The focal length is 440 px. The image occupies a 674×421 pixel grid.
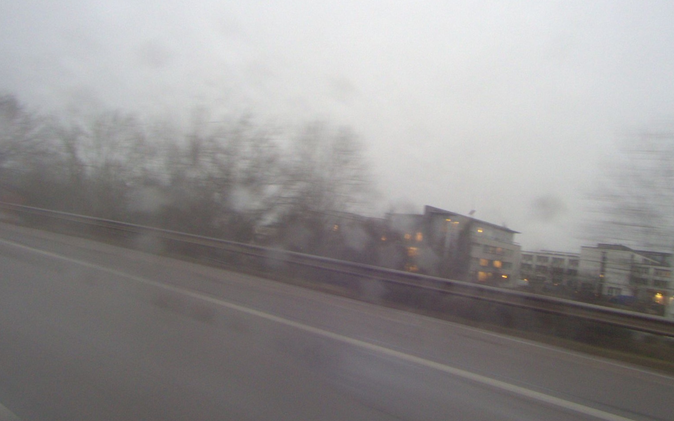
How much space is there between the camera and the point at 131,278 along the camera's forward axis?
9148mm

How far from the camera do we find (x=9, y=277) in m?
7.84

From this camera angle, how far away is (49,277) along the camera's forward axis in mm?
8182

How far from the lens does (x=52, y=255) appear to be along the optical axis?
11090mm

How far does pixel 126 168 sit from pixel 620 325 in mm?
26987

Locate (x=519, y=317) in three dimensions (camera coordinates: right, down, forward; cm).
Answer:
(482, 272, 1116)

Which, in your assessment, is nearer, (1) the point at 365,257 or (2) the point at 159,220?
(2) the point at 159,220

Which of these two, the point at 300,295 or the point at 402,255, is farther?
the point at 402,255

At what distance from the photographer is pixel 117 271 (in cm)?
978

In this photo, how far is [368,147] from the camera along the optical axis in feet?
71.8

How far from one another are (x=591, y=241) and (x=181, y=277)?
1092cm

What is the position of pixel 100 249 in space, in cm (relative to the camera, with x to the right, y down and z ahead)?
(-723, 117, 1395)

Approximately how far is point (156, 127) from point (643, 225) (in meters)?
19.5

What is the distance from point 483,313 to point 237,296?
7599mm

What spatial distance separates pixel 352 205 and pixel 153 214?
9.86 meters

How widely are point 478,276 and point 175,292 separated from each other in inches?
359

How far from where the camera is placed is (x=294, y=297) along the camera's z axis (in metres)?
9.21

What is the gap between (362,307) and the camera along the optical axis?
8.83 m

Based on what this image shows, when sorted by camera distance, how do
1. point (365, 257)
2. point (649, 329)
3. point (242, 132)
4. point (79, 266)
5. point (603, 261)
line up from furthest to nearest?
1. point (242, 132)
2. point (365, 257)
3. point (603, 261)
4. point (79, 266)
5. point (649, 329)

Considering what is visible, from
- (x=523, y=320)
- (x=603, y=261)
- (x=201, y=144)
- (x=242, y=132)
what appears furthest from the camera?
(x=242, y=132)

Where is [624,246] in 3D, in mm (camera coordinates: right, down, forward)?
(8881, 1054, 12848)

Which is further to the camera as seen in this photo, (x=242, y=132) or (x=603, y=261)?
(x=242, y=132)

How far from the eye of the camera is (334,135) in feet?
68.1
